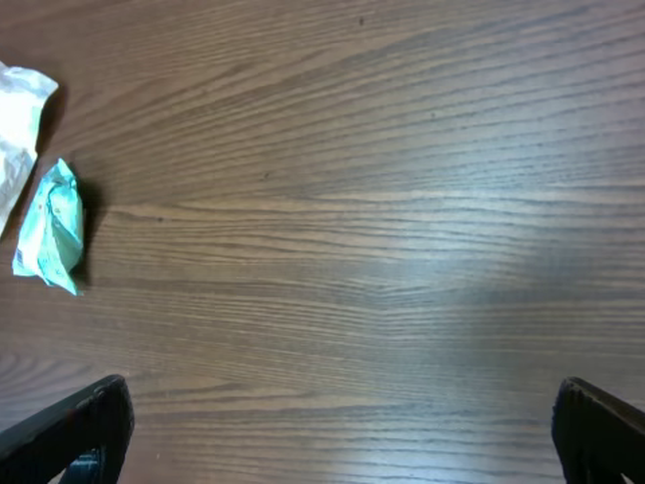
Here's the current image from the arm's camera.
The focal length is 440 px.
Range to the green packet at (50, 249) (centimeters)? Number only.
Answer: 41
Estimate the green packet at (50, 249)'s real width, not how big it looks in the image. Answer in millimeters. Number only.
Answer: 53
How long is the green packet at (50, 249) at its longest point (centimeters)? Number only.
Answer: 11
